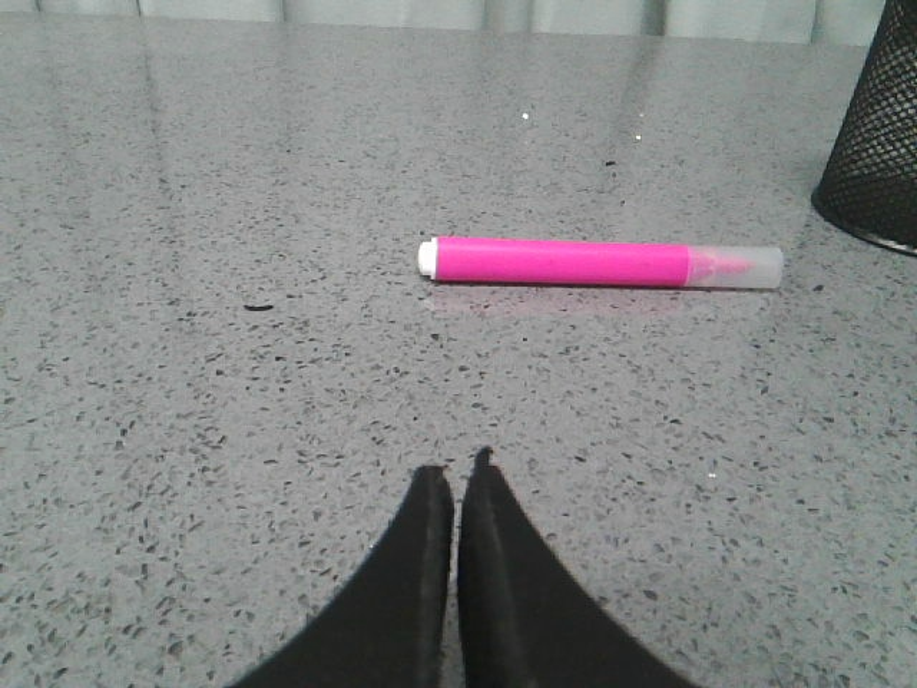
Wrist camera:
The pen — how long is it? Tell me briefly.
I'd say 133 mm.

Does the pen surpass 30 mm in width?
No

